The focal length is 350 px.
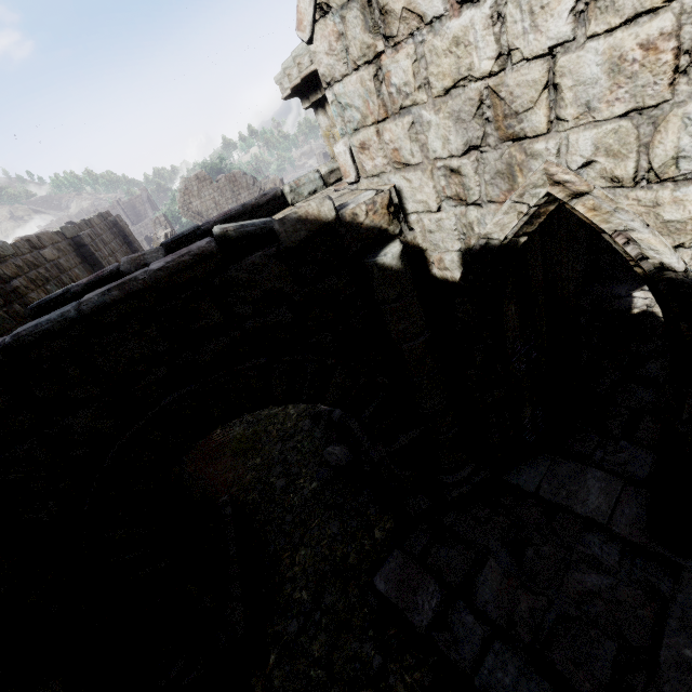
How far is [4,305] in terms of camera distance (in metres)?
7.67

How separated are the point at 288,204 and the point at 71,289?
283cm

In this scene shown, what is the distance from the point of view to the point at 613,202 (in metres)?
2.20

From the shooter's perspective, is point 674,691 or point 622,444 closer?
point 674,691

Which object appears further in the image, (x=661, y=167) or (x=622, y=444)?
(x=622, y=444)

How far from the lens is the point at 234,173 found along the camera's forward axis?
21547 millimetres

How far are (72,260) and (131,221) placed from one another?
6308 centimetres

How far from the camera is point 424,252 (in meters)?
3.60

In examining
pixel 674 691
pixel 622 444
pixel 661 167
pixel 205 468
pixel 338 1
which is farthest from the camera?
pixel 205 468

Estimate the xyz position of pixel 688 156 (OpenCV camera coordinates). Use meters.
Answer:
(1.87, -1.03, 1.89)

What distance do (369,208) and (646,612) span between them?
4859mm

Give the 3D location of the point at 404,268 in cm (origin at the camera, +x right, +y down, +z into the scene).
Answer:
(58, -76, 338)

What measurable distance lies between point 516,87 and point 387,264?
5.09 feet

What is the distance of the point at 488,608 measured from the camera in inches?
156

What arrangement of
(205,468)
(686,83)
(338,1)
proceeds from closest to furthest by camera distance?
(686,83)
(338,1)
(205,468)

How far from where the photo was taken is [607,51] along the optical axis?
1858 millimetres

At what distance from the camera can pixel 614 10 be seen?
175 cm

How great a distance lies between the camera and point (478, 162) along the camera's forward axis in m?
2.67

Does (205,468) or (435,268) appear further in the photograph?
(205,468)

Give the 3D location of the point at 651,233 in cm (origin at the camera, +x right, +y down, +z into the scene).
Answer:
(191, -71, 216)

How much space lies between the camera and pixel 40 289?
9.11 meters

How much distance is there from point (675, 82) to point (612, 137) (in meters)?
0.32

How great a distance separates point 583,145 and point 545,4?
780 millimetres
